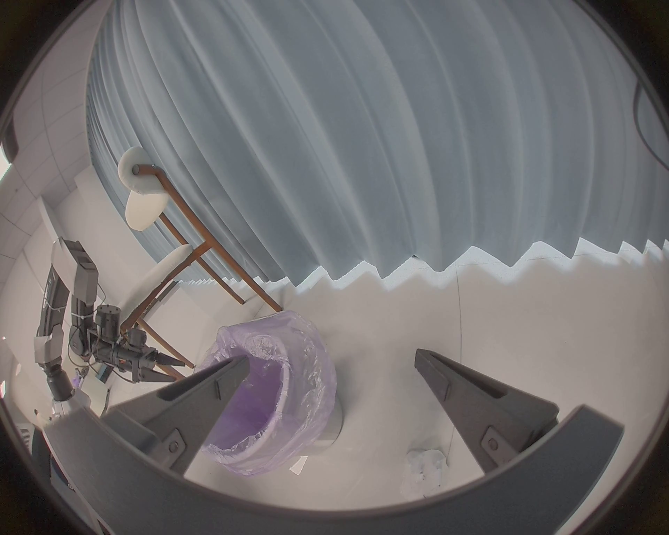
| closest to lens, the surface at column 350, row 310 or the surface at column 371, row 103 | the surface at column 371, row 103 |
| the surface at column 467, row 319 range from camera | 36 centimeters |
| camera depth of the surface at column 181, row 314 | 125 centimeters |
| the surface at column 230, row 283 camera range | 115 centimeters |
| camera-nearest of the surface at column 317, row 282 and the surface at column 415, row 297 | the surface at column 415, row 297 |
